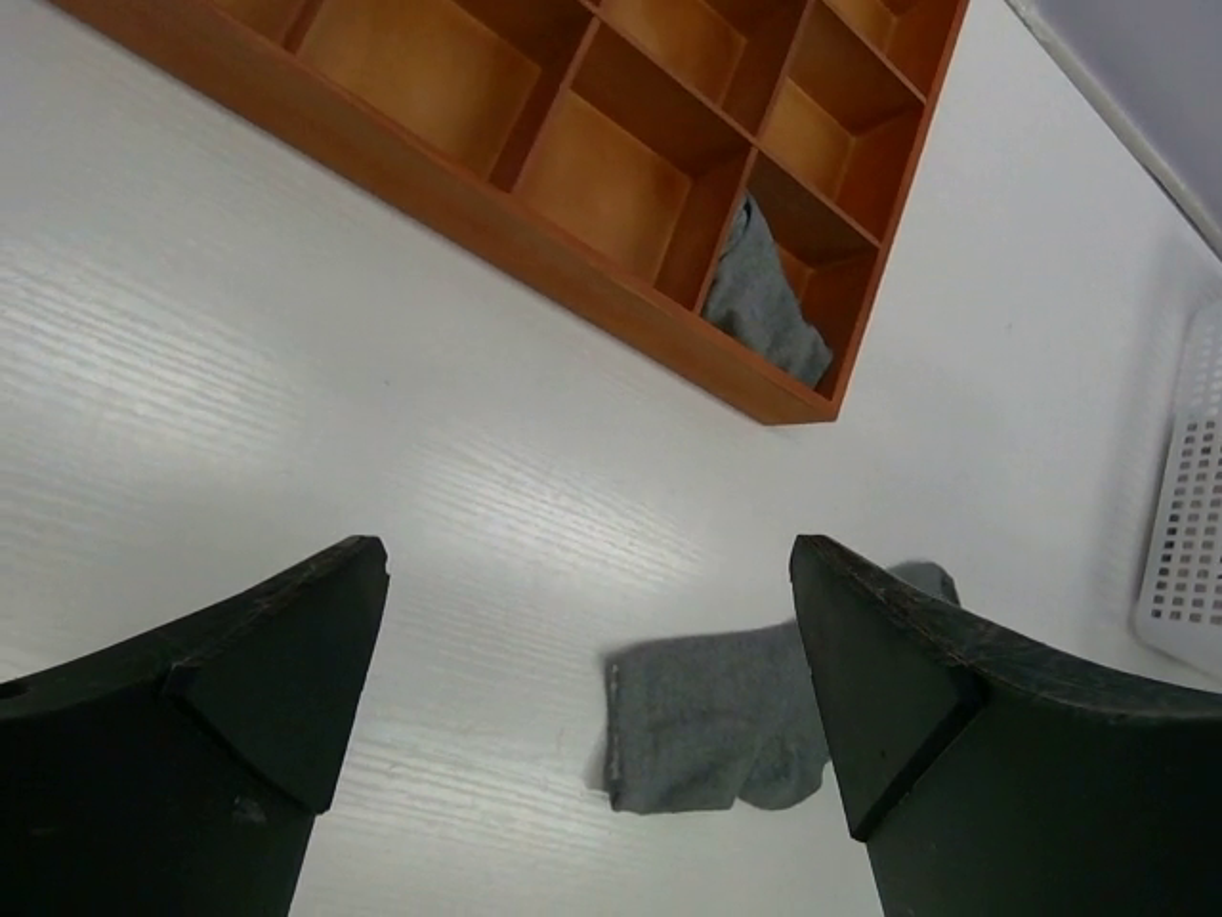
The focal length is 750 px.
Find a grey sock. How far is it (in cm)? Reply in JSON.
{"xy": [715, 725], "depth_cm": 35.9}
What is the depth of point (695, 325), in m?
0.300
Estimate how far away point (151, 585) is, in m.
0.247
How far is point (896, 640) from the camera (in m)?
0.098
